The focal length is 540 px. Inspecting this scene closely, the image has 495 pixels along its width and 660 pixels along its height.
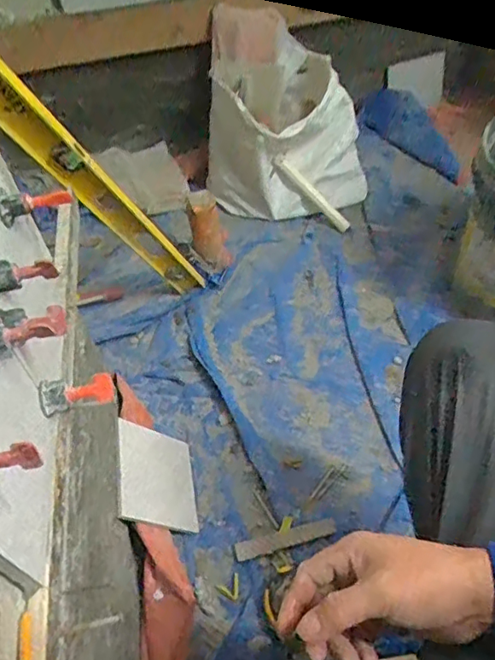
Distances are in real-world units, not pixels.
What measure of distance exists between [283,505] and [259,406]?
0.591 feet

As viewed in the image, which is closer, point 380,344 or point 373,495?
point 373,495

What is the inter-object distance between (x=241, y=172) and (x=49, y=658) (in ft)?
3.361

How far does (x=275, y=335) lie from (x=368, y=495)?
0.348 meters

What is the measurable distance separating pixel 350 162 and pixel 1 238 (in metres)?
0.900

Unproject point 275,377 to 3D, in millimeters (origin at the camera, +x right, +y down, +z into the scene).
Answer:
(51, 88, 986)

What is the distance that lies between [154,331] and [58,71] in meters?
0.677

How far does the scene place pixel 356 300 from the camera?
1.080m

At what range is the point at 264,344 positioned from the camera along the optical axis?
1032mm

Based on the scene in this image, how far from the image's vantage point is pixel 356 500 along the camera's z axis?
2.712 feet

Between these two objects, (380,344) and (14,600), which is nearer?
(14,600)

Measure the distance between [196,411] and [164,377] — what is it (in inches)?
4.07

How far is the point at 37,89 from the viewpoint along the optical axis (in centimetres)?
124.5

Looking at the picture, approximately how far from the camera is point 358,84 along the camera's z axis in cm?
153.0

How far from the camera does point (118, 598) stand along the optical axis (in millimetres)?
627

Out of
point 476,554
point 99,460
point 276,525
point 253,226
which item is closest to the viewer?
point 476,554

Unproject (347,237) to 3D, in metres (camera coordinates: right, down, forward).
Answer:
(0.228, -0.209, 1.222)

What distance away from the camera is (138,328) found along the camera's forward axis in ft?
3.396

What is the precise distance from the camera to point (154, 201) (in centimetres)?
135.4

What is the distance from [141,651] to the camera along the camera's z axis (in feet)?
2.145

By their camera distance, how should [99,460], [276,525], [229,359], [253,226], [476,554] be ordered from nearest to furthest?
1. [476,554]
2. [99,460]
3. [276,525]
4. [229,359]
5. [253,226]

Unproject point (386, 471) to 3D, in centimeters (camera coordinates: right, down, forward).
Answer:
(22.1, 22.6, 86.1)

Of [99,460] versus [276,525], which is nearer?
[99,460]
